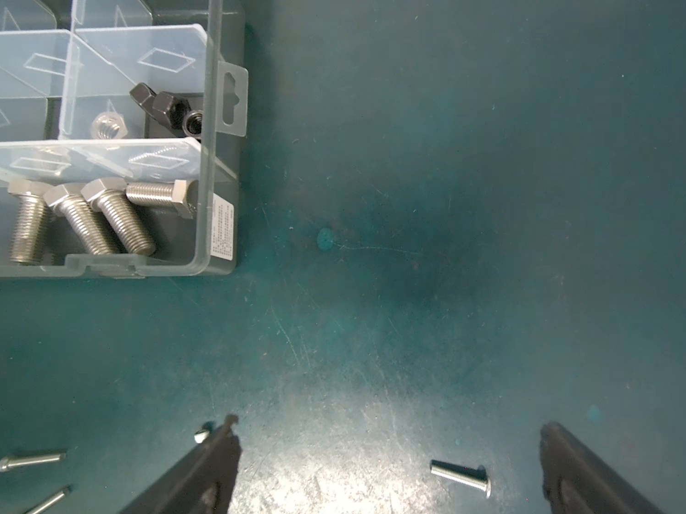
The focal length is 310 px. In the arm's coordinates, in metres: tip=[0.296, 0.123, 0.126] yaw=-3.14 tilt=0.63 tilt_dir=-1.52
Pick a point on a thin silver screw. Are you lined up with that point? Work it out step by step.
Thin silver screw: pixel (476, 483)
Going straight down, the gripper lands at: (389, 374)
Gap right in the picture ≈ 0.054 m
Gap up in the picture ≈ -0.062 m
Picture right, in the arm's axes = (cos(yaw), sin(yaw)) = (cos(-3.14), sin(-3.14)) = (-1.000, -0.002)
Picture up, in the arm's axes = (-sin(yaw), cos(yaw)) = (0.002, -1.000)
Move = gap right × picture right + gap up × picture up = 0.054 × (-1.000, -0.002) + (-0.062) × (0.002, -1.000) = (-0.054, 0.062) m
New position = tip + move = (0.296, 0.123) + (-0.054, 0.062) = (0.242, 0.185) m
Distance to move = √((-0.054)² + 0.062²) = 0.082 m
Lined up (within 0.02 m)? 0.082 ≥ 0.02, so no
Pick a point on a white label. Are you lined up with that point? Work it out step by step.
White label: pixel (222, 209)
Going straight down, the gripper lands at: (389, 374)
Gap right in the picture ≈ -0.104 m
Gap up in the picture ≈ 0.099 m
Picture right, in the arm's axes = (cos(yaw), sin(yaw)) = (cos(-3.14), sin(-3.14)) = (-1.000, -0.002)
Picture up, in the arm's axes = (-sin(yaw), cos(yaw)) = (0.002, -1.000)
Move = gap right × picture right + gap up × picture up = -0.104 × (-1.000, -0.002) + 0.099 × (0.002, -1.000) = (0.104, -0.099) m
New position = tip + move = (0.296, 0.123) + (0.104, -0.099) = (0.400, 0.024) m
Distance to move = √(0.104² + (-0.099)²) = 0.144 m
Lined up (within 0.02 m)? 0.144 ≥ 0.02, so no
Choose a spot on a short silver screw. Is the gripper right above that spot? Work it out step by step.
Short silver screw: pixel (103, 192)
Going straight down, the gripper lands at: (389, 374)
Gap right in the picture ≈ -0.184 m
Gap up in the picture ≈ 0.111 m
Picture right, in the arm's axes = (cos(yaw), sin(yaw)) = (cos(-3.14), sin(-3.14)) = (-1.000, -0.002)
Picture up, in the arm's axes = (-sin(yaw), cos(yaw)) = (0.002, -1.000)
Move = gap right × picture right + gap up × picture up = -0.184 × (-1.000, -0.002) + 0.111 × (0.002, -1.000) = (0.184, -0.111) m
New position = tip + move = (0.296, 0.123) + (0.184, -0.111) = (0.480, 0.012) m
Distance to move = √(0.184² + (-0.111)²) = 0.215 m
Lined up (within 0.02 m)? 0.215 ≥ 0.02, so no
